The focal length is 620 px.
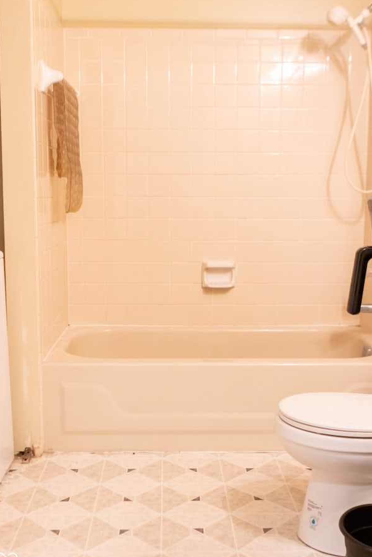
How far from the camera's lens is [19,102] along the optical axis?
8.13ft

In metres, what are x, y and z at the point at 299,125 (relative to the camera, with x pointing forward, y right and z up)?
(3.28, 0.60, 0.81)

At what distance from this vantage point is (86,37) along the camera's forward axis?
3.19 m

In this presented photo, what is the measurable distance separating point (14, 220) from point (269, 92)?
1532 millimetres

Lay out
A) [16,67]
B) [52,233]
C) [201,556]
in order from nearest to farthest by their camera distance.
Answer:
[201,556] → [16,67] → [52,233]

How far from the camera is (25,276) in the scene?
257cm

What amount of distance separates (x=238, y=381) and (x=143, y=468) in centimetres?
55

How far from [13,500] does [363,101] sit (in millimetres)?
2553

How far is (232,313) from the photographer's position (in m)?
3.38

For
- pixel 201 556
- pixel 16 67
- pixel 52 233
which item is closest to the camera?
pixel 201 556

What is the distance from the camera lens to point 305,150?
3.30 metres

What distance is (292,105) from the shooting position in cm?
327

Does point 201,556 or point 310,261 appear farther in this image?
point 310,261

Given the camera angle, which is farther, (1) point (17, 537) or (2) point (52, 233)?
(2) point (52, 233)

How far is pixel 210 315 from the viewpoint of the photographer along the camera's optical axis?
338 cm

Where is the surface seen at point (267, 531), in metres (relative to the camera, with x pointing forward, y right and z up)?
(2.09, 0.27, -0.85)

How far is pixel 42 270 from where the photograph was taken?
2706 millimetres

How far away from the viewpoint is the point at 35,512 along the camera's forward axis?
221cm

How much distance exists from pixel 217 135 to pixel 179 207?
424 millimetres

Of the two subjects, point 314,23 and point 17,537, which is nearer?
point 17,537

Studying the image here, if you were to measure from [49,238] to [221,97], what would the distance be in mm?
1181

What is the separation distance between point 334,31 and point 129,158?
4.12 ft

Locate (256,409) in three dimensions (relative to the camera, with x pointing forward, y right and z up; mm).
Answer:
(2730, 307, -577)
